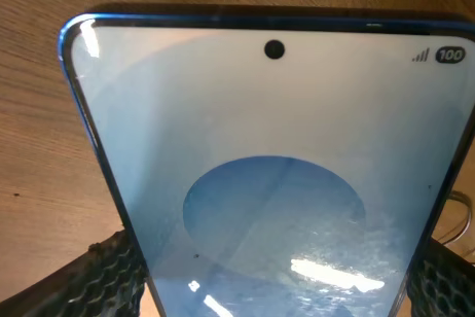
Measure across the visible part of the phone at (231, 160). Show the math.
Physical size ≈ 7.5 cm
Endpoints: (99, 159), (460, 164)
Size in the image = sqrt((460 - 99)^2 + (164 - 159)^2) = 361 px
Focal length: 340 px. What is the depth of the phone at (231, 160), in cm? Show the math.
Depth = focal length * physical size / size in the image = 340 * 7.5 / 361 = 7.1 cm
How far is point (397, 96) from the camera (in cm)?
6.0
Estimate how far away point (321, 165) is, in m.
0.070
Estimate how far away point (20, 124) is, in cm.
16.3
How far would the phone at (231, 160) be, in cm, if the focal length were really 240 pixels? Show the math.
Depth = focal length * physical size / size in the image = 240 * 7.5 / 361 = 5.0 cm
